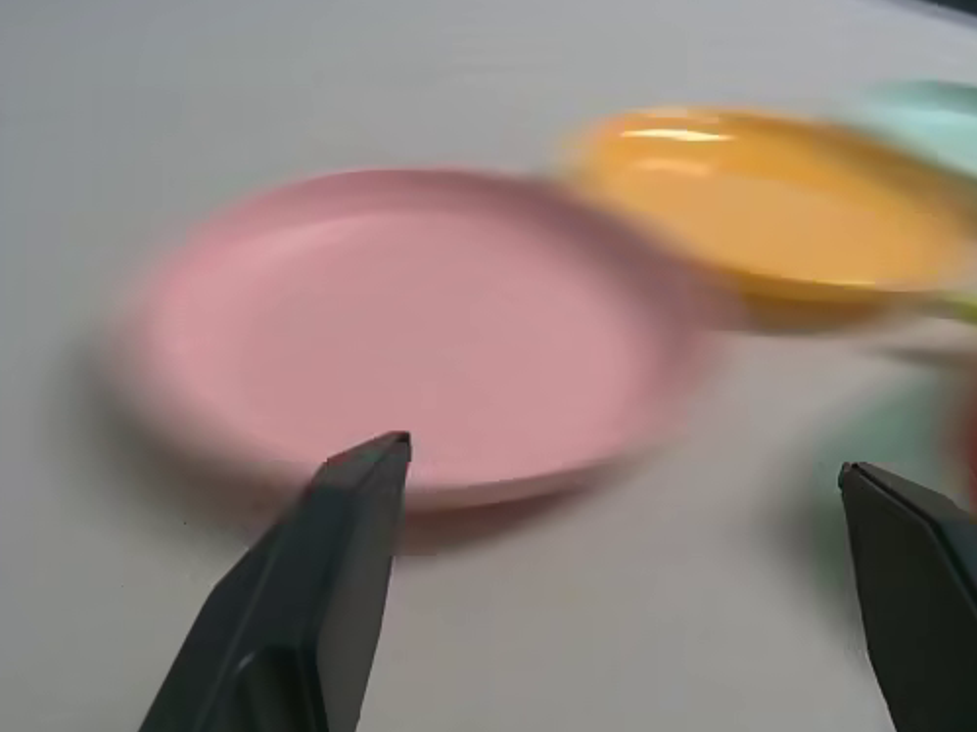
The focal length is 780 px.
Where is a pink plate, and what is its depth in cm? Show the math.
Position in the image: (480, 314)
Endpoints: (145, 289), (696, 380)
Size in the image = sqrt((696 - 145)^2 + (380 - 289)^2) = 558 px
Actual size: about 19.1 cm
Distance from the camera = focal length * actual size / size in the image = 780 * 19.1 / 558 = 26.7 cm
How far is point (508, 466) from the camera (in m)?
0.226
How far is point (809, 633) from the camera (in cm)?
19.5
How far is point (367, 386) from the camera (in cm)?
25.0
